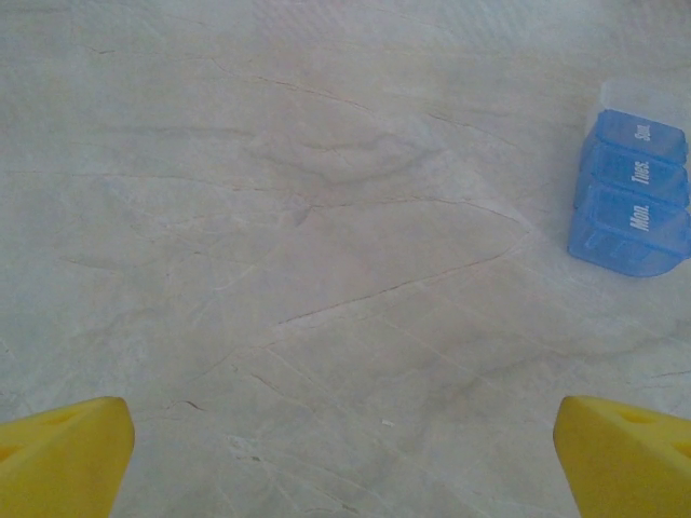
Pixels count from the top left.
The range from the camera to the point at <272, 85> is 25 cm.
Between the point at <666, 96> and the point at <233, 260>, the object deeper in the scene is the point at <666, 96>.
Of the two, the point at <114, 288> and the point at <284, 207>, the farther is the point at <284, 207>.
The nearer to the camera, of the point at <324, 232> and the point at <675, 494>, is the point at <675, 494>.
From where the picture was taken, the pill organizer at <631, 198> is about 18 cm away.
